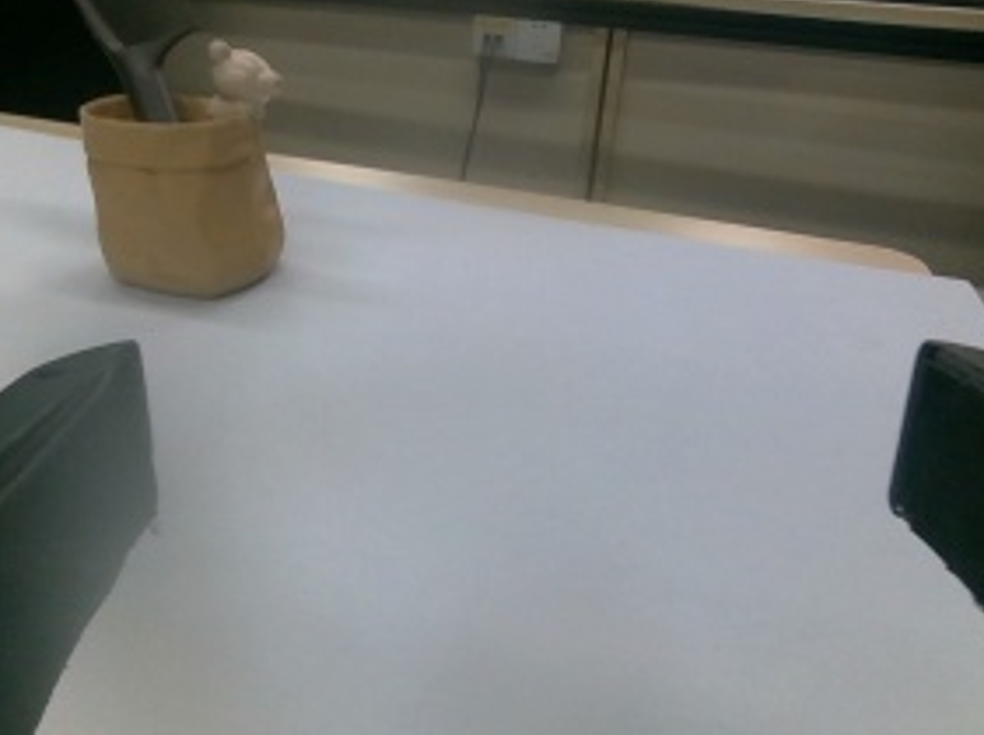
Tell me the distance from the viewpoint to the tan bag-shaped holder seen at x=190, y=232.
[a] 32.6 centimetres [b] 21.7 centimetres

a

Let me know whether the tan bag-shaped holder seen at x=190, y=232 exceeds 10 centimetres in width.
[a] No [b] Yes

a

